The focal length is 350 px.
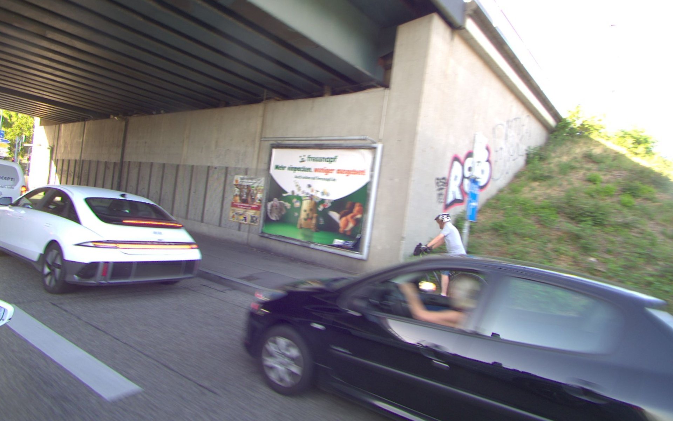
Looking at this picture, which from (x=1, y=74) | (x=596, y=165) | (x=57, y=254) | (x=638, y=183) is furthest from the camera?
(x=1, y=74)

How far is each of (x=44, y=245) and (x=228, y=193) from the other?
275 inches

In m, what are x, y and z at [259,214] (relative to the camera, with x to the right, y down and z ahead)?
(-2.45, -0.15, 10.84)

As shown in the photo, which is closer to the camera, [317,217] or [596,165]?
[317,217]

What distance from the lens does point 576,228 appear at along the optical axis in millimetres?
8562

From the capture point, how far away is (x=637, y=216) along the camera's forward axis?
9.01 meters

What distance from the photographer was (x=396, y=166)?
322 inches

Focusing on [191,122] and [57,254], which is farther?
[191,122]

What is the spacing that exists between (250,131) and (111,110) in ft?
36.2

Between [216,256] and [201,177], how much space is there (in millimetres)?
5042

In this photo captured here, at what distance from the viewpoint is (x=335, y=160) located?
29.8ft

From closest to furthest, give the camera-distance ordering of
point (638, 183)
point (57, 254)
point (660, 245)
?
point (57, 254), point (660, 245), point (638, 183)

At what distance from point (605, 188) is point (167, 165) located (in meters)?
15.5

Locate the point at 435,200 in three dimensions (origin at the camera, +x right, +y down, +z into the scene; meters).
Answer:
(2.49, -0.49, 8.81)

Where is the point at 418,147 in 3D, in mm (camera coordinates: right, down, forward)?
(1872, -1605, 8014)

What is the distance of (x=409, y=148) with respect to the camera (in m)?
7.99

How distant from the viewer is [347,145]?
29.1ft

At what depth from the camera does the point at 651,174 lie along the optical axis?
438 inches

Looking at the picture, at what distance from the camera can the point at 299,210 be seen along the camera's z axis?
383 inches

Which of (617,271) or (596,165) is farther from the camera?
(596,165)

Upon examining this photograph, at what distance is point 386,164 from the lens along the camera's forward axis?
8347mm

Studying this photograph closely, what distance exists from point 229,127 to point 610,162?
13092mm

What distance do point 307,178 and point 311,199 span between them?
1.92 ft
